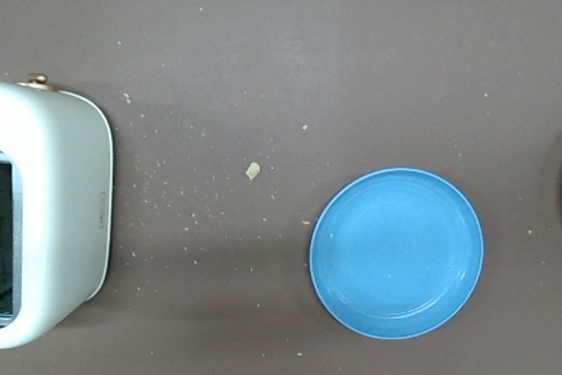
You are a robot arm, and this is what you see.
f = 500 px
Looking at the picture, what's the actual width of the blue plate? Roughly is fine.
approx. 199 millimeters
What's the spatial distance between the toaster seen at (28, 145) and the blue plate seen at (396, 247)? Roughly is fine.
approx. 388 millimeters
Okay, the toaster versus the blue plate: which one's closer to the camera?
the toaster
